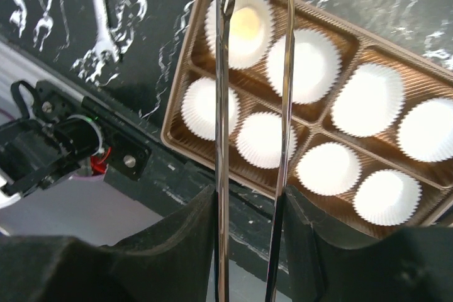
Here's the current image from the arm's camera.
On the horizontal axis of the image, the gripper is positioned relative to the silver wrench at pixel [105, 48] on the right.
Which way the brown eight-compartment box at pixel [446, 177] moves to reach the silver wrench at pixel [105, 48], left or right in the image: left.
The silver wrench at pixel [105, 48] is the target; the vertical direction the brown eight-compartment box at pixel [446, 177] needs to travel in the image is up.
